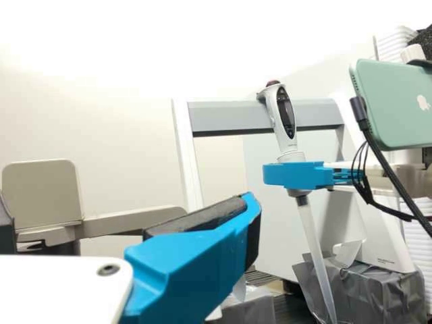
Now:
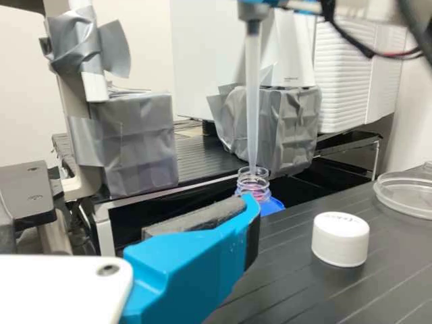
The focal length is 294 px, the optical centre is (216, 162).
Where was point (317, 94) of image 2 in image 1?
[418, 276]
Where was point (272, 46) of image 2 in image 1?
[354, 219]
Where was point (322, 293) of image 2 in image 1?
out of view
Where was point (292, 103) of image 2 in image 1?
[395, 291]
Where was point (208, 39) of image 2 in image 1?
[285, 204]
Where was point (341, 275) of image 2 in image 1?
out of view
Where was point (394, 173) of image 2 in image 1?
out of view
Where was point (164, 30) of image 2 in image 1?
[236, 182]
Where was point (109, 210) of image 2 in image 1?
out of view
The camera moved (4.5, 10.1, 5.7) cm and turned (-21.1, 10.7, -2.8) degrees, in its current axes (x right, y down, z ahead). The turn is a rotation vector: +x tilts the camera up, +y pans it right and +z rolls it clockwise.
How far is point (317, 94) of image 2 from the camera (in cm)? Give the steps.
In image 1: (418, 276)
Lens distortion: small
Without the rotation = (418, 276) rotated by (21.1, -10.7, 2.8) degrees = (333, 164)
Shift in y = 164 - 94 = 70 px
Pixels from centre = 164 - 162 = 2 px
Depth = (focal length · move down - pixels from centre · move ahead) / shift = (294 · 10.1 - 2 · 5.7) / 70 = (2969.4 - 11.4) / 70 = 2958 / 70 = 42.3 cm
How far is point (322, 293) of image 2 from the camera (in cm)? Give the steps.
In image 1: out of view, so can't triangulate
Depth ≈ 19.4 cm
